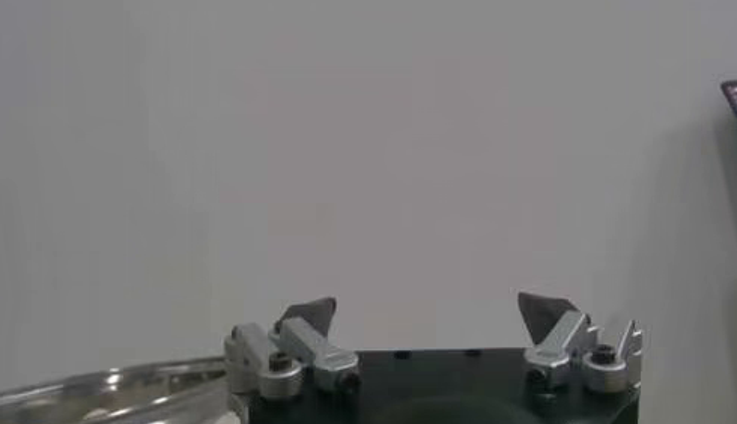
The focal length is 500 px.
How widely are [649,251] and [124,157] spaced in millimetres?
706

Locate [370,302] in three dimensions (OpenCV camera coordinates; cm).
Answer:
(0.4, 11.5, 63.5)

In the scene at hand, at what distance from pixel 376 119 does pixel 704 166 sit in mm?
460

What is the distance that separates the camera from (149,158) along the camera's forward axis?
0.673 metres

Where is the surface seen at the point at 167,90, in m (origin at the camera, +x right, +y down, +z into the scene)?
(-0.265, -0.161, 0.679)

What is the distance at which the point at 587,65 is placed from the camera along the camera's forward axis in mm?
667

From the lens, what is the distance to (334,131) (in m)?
0.659

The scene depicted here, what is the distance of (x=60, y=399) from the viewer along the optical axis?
47.4 centimetres

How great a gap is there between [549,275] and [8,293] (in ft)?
2.290

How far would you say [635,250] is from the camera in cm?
63.2

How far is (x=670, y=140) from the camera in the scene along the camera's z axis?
2.134 feet

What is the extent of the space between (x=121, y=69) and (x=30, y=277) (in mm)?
292

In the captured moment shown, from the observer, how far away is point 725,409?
23.64 inches

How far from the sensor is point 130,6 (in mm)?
696

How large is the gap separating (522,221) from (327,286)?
0.268 metres

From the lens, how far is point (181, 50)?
0.685 m

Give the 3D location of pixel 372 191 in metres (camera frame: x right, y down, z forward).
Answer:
(0.006, -0.027, 0.648)

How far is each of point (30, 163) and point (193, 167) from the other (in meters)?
0.216
